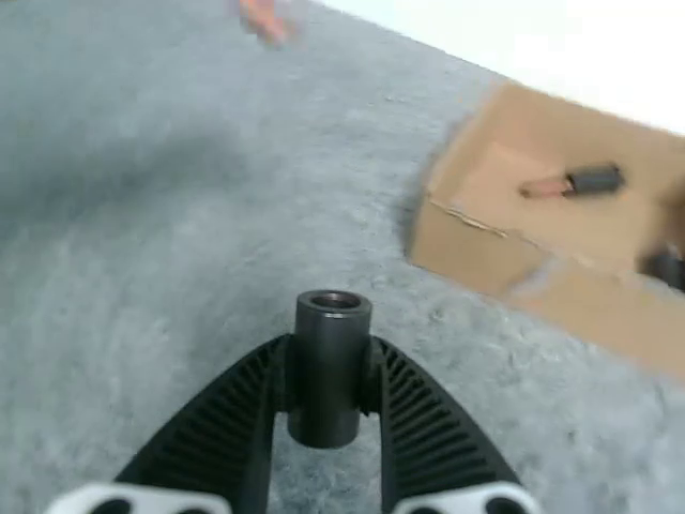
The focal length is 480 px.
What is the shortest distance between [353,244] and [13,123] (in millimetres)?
267

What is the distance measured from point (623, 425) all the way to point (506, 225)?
13.0cm

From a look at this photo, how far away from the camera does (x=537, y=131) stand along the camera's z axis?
1.123 ft

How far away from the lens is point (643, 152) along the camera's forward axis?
0.32m

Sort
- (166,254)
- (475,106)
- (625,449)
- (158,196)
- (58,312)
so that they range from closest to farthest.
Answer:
(625,449)
(58,312)
(166,254)
(158,196)
(475,106)

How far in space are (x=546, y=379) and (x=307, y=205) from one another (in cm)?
16.8

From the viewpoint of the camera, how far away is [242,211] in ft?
0.97

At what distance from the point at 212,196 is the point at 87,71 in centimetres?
20.7

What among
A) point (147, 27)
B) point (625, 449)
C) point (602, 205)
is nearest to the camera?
point (625, 449)

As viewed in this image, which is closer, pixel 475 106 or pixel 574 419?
pixel 574 419

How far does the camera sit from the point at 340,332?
113 millimetres

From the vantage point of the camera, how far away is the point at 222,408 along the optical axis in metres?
0.09

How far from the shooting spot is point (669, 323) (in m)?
0.22

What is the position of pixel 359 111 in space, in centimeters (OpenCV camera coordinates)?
(0.3, -11.8, 39.0)

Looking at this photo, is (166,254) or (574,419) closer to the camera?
(574,419)

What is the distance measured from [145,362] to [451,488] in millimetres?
180

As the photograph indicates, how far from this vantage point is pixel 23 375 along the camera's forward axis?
0.691 ft

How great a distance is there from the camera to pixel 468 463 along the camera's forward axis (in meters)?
0.08

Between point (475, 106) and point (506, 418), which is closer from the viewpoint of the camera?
point (506, 418)

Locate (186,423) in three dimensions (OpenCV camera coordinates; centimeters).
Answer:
(-3.1, 3.0, 8.9)

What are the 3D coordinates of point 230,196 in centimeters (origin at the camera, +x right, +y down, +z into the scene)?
(-7.9, -3.9, 30.5)

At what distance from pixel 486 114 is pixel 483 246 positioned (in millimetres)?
109

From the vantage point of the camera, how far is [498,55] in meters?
0.46
